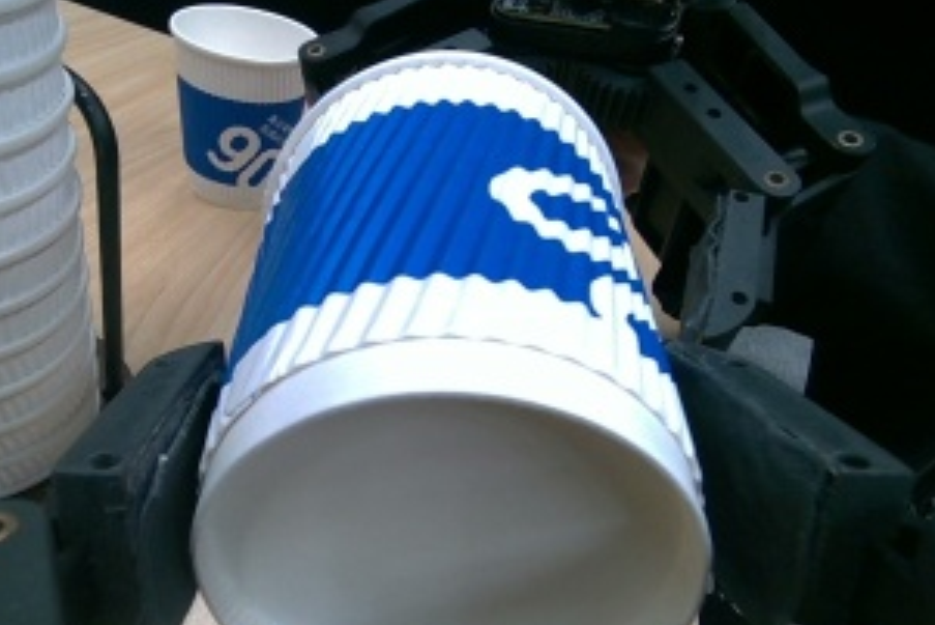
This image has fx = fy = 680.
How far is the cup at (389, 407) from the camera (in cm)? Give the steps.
Real size: about 5.2 cm
Endpoints: (204, 457), (658, 336)
Size in the image = sqrt((658 - 204)^2 + (457 - 336)^2) = 470 px
Depth = focal length * real size / size in the image = 680 * 5.2 / 470 = 7.5 cm
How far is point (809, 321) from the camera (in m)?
0.326
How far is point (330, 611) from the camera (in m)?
0.081
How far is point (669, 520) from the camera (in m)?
0.068
